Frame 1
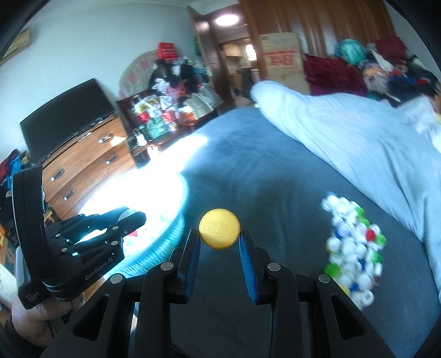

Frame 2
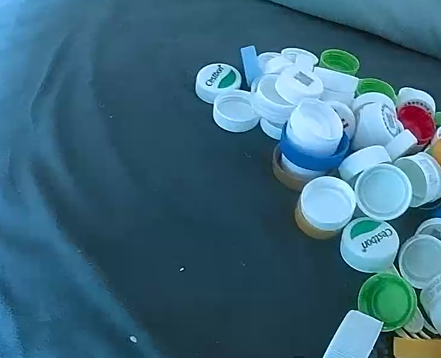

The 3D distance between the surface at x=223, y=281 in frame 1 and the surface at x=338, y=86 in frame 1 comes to 173 cm.
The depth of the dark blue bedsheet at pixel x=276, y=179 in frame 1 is 51 cm.
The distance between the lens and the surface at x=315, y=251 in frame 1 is 30 cm.
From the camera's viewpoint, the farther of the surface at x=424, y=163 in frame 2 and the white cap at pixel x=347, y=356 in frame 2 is the surface at x=424, y=163 in frame 2.
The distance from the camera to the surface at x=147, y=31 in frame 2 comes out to 31 cm.
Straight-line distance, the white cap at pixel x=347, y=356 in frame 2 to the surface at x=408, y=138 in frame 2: 16 cm.
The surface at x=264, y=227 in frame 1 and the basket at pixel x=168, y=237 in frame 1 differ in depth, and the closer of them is the basket at pixel x=168, y=237 in frame 1.
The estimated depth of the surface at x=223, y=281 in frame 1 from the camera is 29 cm.
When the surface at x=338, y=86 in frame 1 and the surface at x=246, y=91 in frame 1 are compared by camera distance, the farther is the surface at x=246, y=91 in frame 1.
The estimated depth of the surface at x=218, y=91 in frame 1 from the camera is 222 cm.
